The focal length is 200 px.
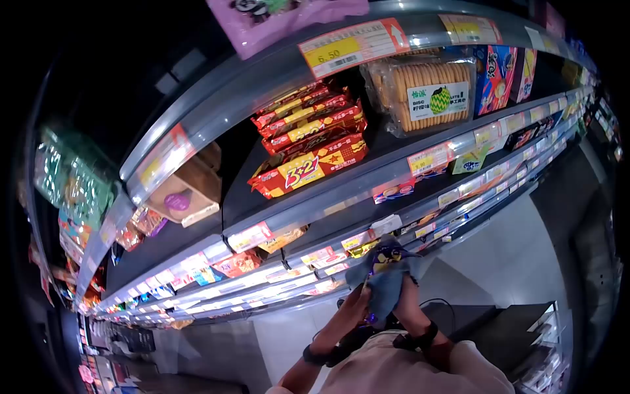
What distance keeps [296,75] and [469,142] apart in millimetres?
336

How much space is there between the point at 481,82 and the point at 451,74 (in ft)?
0.273

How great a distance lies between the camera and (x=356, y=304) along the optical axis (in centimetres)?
35.8

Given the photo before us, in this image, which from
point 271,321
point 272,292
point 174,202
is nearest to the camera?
point 174,202

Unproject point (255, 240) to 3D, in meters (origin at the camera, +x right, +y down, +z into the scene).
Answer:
(-0.125, 0.055, 0.367)

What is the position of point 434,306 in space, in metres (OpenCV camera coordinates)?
(0.803, 0.675, 1.151)

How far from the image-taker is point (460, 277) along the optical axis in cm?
114.5

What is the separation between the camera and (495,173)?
0.471 m

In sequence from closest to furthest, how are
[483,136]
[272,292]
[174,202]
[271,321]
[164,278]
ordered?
[483,136]
[174,202]
[164,278]
[272,292]
[271,321]

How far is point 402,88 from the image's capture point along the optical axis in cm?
24.2

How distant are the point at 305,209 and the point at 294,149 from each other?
0.337 ft

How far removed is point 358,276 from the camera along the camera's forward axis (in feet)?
1.436

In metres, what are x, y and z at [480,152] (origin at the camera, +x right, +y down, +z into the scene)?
(0.430, -0.158, 0.404)

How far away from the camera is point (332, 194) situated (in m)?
0.332

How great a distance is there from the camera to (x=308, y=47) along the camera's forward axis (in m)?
0.126

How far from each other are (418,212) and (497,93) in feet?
1.257

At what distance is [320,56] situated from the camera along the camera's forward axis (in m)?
0.130

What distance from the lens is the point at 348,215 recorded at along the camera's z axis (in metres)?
0.564

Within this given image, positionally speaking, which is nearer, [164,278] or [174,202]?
[174,202]

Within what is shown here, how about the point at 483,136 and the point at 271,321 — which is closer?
the point at 483,136

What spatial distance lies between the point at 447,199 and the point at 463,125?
27.6 centimetres

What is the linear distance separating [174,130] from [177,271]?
1.348ft
